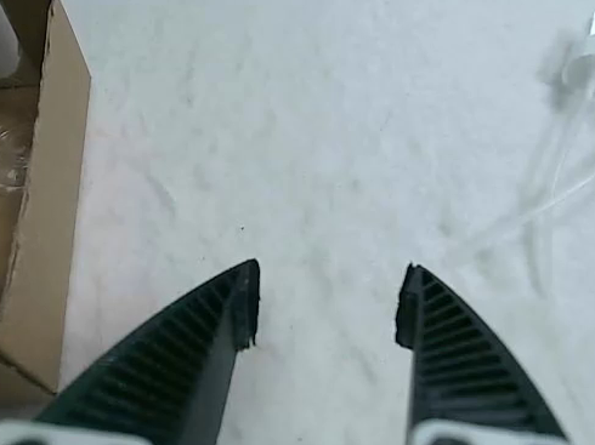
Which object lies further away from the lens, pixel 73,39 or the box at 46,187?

pixel 73,39

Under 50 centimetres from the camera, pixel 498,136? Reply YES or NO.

YES

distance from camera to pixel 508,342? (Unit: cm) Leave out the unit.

20.7

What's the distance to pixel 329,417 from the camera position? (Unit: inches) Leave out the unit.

7.6

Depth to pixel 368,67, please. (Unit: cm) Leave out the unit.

28.6

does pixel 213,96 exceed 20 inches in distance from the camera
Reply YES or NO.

NO

